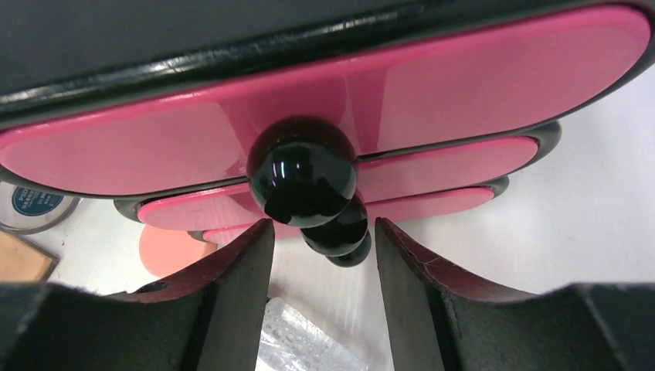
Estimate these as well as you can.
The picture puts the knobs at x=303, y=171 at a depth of 3.3 inches.
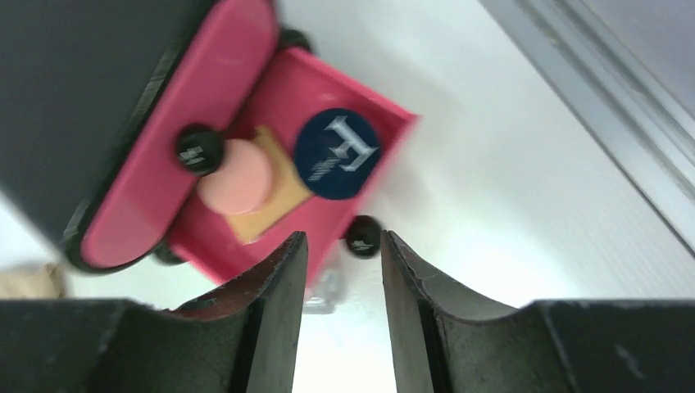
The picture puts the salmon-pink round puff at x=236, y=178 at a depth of 9.7 inches.
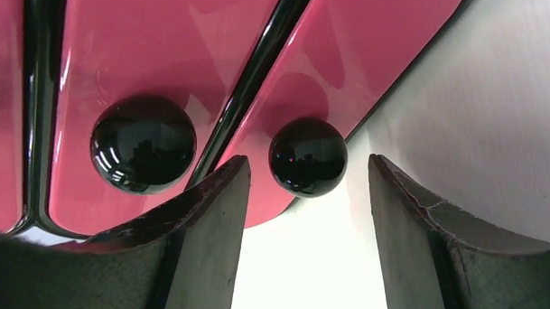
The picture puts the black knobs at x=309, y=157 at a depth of 5.5 inches.
